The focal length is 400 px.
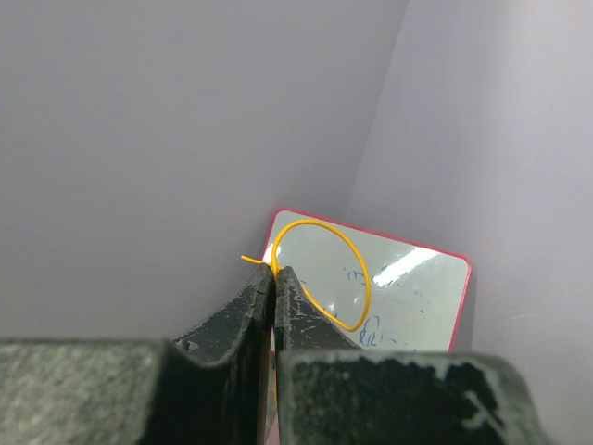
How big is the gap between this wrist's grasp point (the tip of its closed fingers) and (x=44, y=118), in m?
0.468

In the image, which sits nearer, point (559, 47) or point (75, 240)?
point (75, 240)

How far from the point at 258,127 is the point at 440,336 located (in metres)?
0.535

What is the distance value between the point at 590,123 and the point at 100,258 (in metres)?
0.807

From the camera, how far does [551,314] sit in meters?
0.752

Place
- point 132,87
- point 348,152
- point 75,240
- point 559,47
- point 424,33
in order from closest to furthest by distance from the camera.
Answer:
point 132,87 < point 75,240 < point 559,47 < point 424,33 < point 348,152

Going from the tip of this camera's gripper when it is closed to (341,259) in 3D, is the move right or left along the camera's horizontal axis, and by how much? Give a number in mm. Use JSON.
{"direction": "right", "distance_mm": 101}

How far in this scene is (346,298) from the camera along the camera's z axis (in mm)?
820

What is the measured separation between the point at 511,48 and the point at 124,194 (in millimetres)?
686

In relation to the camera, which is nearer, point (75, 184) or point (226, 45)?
point (75, 184)

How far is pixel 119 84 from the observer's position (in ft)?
1.707

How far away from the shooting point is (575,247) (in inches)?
27.37

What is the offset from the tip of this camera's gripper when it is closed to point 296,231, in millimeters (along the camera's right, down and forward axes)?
(6, 0, 702)

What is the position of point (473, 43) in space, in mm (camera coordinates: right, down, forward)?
(322, -327, 728)

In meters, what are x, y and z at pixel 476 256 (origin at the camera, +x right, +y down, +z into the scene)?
(0.374, 0.070, 0.831)

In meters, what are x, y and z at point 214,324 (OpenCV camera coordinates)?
(-0.018, 0.023, 0.088)

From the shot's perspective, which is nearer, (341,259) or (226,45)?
(226,45)

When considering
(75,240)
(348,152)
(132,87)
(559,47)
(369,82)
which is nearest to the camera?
(132,87)

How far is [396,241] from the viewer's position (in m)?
0.825

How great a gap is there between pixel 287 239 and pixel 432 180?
1.093 feet

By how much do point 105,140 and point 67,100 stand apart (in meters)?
0.072

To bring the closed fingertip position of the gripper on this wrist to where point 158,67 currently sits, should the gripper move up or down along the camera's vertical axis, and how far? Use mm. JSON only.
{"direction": "up", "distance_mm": 231}

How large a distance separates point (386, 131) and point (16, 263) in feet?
2.423

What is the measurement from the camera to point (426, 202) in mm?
880

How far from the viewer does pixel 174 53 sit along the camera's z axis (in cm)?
54.9

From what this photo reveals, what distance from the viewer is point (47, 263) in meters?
0.571

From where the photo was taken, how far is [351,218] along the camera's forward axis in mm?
1048
